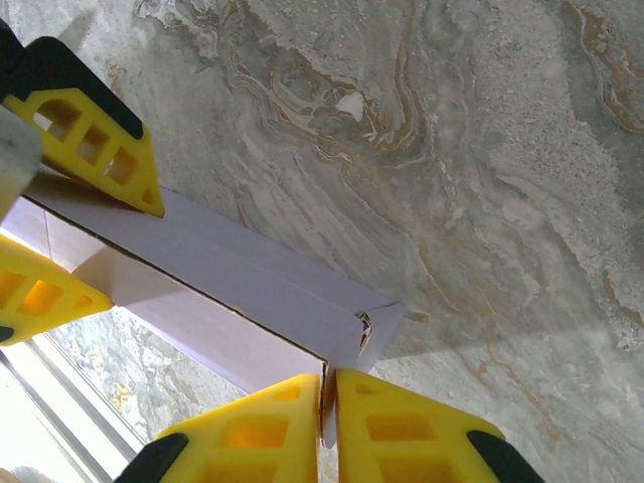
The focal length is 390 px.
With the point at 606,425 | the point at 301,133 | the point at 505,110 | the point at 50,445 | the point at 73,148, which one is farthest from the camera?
the point at 50,445

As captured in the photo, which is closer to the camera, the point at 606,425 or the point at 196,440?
the point at 196,440

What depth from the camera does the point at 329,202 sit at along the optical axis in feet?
0.90

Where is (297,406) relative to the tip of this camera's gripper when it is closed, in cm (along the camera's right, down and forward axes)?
(-0.6, -0.5, -2.0)

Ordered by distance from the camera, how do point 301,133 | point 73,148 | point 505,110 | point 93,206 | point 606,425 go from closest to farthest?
1. point 73,148
2. point 93,206
3. point 606,425
4. point 505,110
5. point 301,133

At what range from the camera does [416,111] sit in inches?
10.37

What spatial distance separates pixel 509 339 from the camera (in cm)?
23.4

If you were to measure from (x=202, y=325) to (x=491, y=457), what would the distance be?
0.300 ft

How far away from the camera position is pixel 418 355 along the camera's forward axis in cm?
24.7

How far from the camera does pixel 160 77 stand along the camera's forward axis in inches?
12.80

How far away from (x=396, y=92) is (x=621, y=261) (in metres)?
0.17

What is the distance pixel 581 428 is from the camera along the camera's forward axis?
21.9 cm

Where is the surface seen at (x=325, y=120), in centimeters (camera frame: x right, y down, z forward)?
(0.2, -8.7, 28.1)

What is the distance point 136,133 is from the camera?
0.13 m

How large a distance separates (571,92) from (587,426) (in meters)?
0.20

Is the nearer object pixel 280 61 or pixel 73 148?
pixel 73 148

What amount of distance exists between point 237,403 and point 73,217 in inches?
3.92

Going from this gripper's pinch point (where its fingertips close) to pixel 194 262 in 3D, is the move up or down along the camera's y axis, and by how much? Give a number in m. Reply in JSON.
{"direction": "up", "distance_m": 0.029}

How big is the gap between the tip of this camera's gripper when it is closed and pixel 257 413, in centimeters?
2.6

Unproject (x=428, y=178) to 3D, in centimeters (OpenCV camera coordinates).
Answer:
(6.8, -4.1, 25.7)

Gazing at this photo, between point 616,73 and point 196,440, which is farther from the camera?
point 616,73

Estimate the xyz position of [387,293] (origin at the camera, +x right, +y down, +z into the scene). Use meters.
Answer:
(0.042, 0.033, 0.256)

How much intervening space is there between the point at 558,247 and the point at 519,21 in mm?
147

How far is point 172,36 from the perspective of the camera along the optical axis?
32.6 cm

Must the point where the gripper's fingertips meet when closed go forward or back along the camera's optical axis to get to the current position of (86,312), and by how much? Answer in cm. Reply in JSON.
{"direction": "forward", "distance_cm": 4.4}

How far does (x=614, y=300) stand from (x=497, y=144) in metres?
0.11

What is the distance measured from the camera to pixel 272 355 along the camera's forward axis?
11.1 cm
